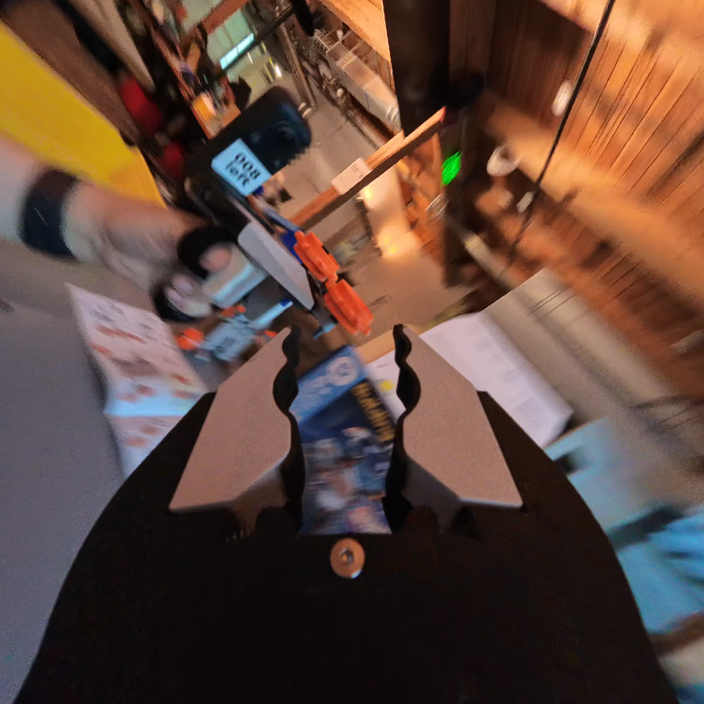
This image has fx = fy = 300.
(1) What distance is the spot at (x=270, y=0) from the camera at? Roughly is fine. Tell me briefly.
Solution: Estimated at 4.9m.
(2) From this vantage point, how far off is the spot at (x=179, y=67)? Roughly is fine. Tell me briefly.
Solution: Around 3.3m.
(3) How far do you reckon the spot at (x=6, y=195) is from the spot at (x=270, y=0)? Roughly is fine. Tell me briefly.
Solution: Best guess: 7.5m.
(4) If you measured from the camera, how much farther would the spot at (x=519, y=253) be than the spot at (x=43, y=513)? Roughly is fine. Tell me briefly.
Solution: Depth difference is 4.4m.
